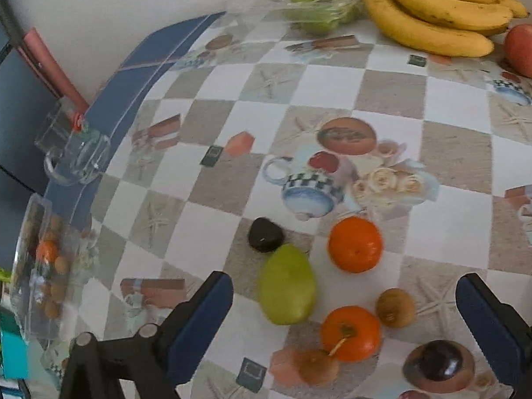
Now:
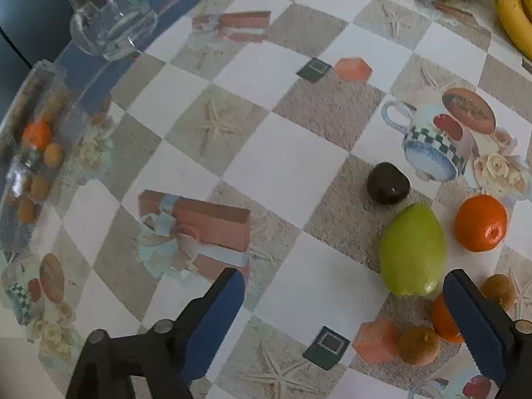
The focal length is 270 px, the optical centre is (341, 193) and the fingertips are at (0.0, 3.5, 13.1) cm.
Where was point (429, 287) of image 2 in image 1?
[298, 316]
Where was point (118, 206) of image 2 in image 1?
[110, 293]
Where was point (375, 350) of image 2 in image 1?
[288, 374]
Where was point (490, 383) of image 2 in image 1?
[428, 398]
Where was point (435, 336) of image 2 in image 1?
[326, 357]
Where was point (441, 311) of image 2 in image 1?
[331, 334]
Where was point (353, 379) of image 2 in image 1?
out of view
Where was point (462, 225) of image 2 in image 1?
[333, 253]
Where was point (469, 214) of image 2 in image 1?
[331, 242]
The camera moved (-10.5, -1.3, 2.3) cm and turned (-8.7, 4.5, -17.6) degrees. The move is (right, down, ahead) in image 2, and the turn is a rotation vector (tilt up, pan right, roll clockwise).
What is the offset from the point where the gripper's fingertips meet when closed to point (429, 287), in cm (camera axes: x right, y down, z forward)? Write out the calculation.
Match in image 1: (298, 316)
Lens distortion: too large to triangulate
Depth: about 13.6 cm
Right of the camera: about 4.8 cm
Down from the camera: about 5.1 cm
Offset = (right, down, depth) - fingertips = (4.8, 5.1, 13.6) - (0.0, 3.5, 13.1) = (4.8, 1.6, 0.5) cm
Between the fingers? maybe
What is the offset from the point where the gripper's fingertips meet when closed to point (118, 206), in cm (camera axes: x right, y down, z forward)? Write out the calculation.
Match in image 1: (110, 293)
Lens distortion: too large to triangulate
Depth: about 15.8 cm
Right of the camera: about -17.5 cm
Down from the camera: about 1.0 cm
Offset = (right, down, depth) - fingertips = (-17.5, 1.0, 15.8) - (0.0, 3.5, 13.1) = (-17.5, -2.5, 2.7) cm
Between the fingers? no
